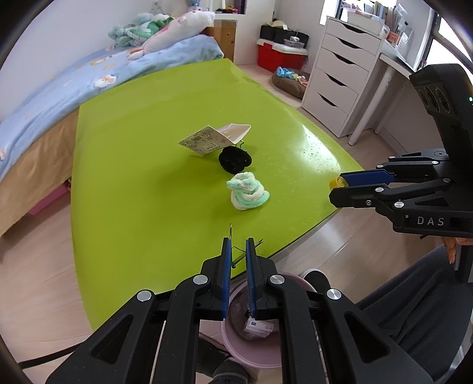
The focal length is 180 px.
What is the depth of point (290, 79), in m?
1.11
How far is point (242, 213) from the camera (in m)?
0.20
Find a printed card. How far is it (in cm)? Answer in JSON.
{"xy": [204, 140], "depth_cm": 19.6}
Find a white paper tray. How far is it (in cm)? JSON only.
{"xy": [235, 131], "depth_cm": 19.8}
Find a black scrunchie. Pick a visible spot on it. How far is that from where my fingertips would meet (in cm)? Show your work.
Where the fingertips would meet: pixel (238, 247), depth ≈ 13.1 cm
Black scrunchie: pixel (235, 159), depth ≈ 20.7 cm
Ahead = object depth − fingertip depth = 20.7 − 13.1 = 7.6 cm
Right of the fingertips ≈ -0.4 cm
Down from the fingertips ≈ -8.1 cm
Total distance = √(ahead² + right² + down²) = √(7.6² + (-0.4)² + (-8.1)²) = 11.1 cm
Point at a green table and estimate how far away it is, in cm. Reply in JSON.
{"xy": [142, 177], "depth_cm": 21.4}
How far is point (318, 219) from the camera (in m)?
0.20
